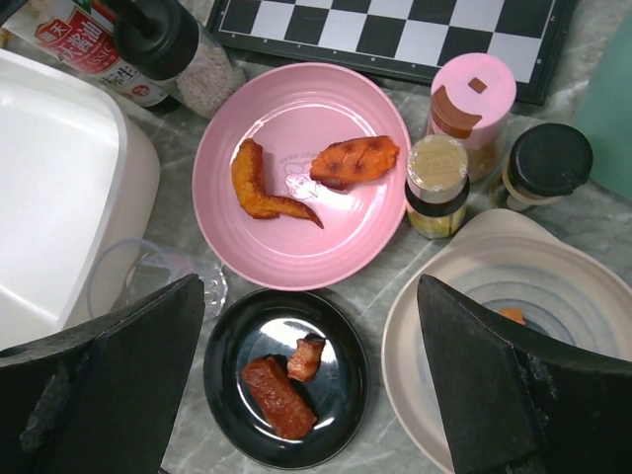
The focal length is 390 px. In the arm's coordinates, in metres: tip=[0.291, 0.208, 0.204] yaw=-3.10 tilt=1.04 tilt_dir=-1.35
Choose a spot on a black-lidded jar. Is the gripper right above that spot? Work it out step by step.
Black-lidded jar: at (179, 54)
Where the gripper would land: (386, 286)
Offset right in the picture ~ -0.137 m
Offset up in the picture ~ 0.174 m
Picture right, in the arm's axes = (cos(yaw), sin(yaw)) = (cos(-3.10), sin(-3.10)) = (-0.999, -0.042)
Picture up, in the arm's axes = (-sin(yaw), cos(yaw)) = (0.042, -0.999)
Move = offset right * picture right + offset up * picture up = -0.137 * (-0.999, -0.042) + 0.174 * (0.042, -0.999) = (0.144, -0.168) m
Goal = tip + move = (0.291, 0.208) + (0.144, -0.168) = (0.435, 0.040) m
Length of the move = sqrt(0.144**2 + (-0.168)**2) = 0.221 m
Lined up (within 0.02 m)? 0.221 >= 0.02, so no
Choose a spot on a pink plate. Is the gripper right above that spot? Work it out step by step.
Pink plate: at (297, 109)
Where the gripper would land: (386, 286)
Offset right in the picture ~ -0.076 m
Offset up in the picture ~ 0.164 m
Picture right, in the arm's axes = (cos(yaw), sin(yaw)) = (cos(-3.10), sin(-3.10)) = (-0.999, -0.042)
Picture up, in the arm's axes = (-sin(yaw), cos(yaw)) = (0.042, -0.999)
Move = offset right * picture right + offset up * picture up = -0.076 * (-0.999, -0.042) + 0.164 * (0.042, -0.999) = (0.083, -0.161) m
Goal = tip + move = (0.291, 0.208) + (0.083, -0.161) = (0.374, 0.047) m
Length of the move = sqrt(0.083**2 + (-0.161)**2) = 0.181 m
Lined up (within 0.02 m)? 0.181 >= 0.02, so no
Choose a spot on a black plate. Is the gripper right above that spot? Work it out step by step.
Black plate: at (264, 325)
Where the gripper would land: (386, 286)
Offset right in the picture ~ -0.108 m
Offset up in the picture ~ -0.035 m
Picture right, in the arm's axes = (cos(yaw), sin(yaw)) = (cos(-3.10), sin(-3.10)) = (-0.999, -0.042)
Picture up, in the arm's axes = (-sin(yaw), cos(yaw)) = (0.042, -0.999)
Move = offset right * picture right + offset up * picture up = -0.108 * (-0.999, -0.042) + (-0.035) * (0.042, -0.999) = (0.106, 0.040) m
Goal = tip + move = (0.291, 0.208) + (0.106, 0.040) = (0.397, 0.248) m
Length of the move = sqrt(0.106**2 + 0.040**2) = 0.113 m
Lined up (within 0.02 m)? 0.113 >= 0.02, so no
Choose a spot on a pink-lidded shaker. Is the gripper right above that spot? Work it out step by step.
Pink-lidded shaker: at (472, 91)
Where the gripper would land: (386, 286)
Offset right in the picture ~ 0.069 m
Offset up in the picture ~ 0.110 m
Picture right, in the arm's axes = (cos(yaw), sin(yaw)) = (cos(-3.10), sin(-3.10)) = (-0.999, -0.042)
Picture up, in the arm's axes = (-sin(yaw), cos(yaw)) = (0.042, -0.999)
Move = offset right * picture right + offset up * picture up = 0.069 * (-0.999, -0.042) + 0.110 * (0.042, -0.999) = (-0.064, -0.113) m
Goal = tip + move = (0.291, 0.208) + (-0.064, -0.113) = (0.227, 0.095) m
Length of the move = sqrt((-0.064)**2 + (-0.113)**2) = 0.130 m
Lined up (within 0.02 m)? 0.130 >= 0.02, so no
